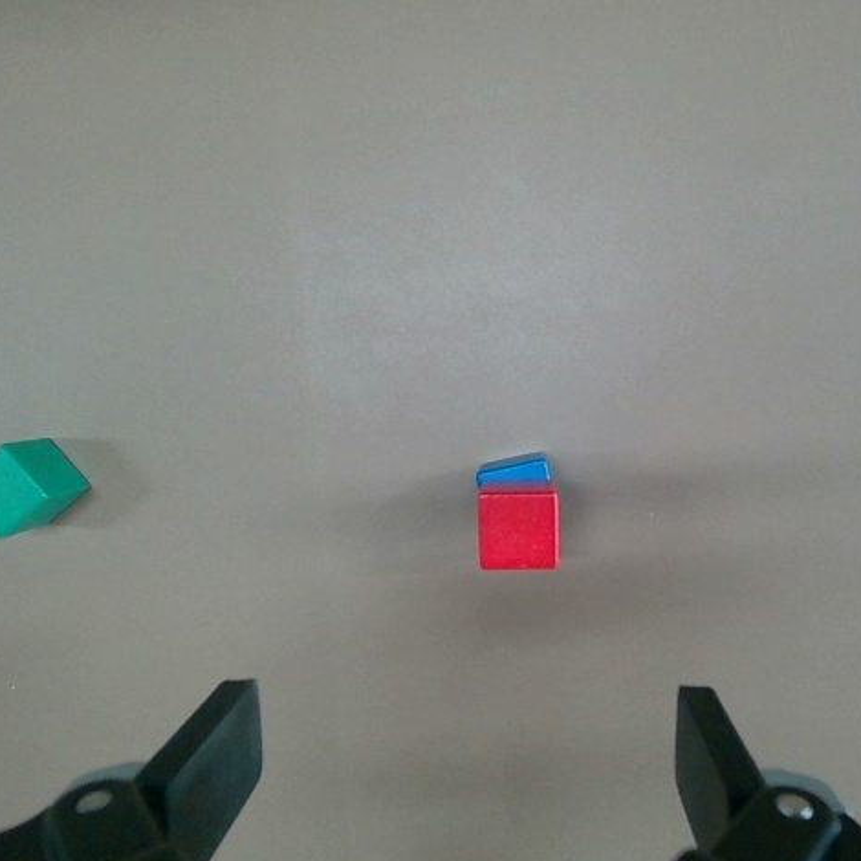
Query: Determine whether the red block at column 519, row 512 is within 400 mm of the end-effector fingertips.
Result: Yes
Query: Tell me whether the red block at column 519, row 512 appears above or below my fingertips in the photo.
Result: Above
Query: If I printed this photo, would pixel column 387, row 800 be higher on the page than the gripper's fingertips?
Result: No
